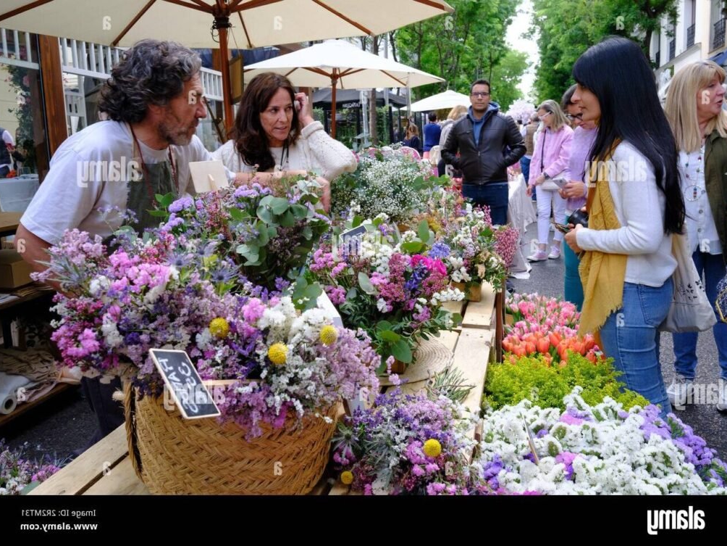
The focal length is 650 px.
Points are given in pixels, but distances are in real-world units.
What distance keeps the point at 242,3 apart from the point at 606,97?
8.88ft

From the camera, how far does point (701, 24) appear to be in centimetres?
2655

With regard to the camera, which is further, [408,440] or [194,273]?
[408,440]

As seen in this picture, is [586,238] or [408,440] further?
[586,238]

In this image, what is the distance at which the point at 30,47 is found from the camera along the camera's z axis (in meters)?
5.36

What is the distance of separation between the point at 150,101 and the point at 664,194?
1.91m

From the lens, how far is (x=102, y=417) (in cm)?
227

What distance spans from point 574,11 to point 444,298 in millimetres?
33274

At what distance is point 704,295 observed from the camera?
2681 millimetres

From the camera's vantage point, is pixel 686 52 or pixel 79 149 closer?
pixel 79 149

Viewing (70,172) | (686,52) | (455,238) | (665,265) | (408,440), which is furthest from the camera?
(686,52)

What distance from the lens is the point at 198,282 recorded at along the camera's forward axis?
1360 mm

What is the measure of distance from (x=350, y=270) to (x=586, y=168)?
111 cm

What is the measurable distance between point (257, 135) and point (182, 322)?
2.70 metres

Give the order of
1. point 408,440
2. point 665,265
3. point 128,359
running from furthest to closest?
point 665,265
point 408,440
point 128,359

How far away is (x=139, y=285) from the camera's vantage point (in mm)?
1300

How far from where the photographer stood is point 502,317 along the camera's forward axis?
404cm

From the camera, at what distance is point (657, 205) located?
2.45 metres

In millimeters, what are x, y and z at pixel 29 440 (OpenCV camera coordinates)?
(-2065, 1034, 4013)

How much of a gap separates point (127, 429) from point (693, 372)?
386 centimetres

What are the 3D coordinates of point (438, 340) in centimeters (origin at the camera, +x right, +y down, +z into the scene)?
(33, 30, 287)

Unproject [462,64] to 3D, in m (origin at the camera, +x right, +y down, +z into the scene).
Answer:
(4.97, -10.49, 32.69)

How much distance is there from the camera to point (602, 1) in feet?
87.7
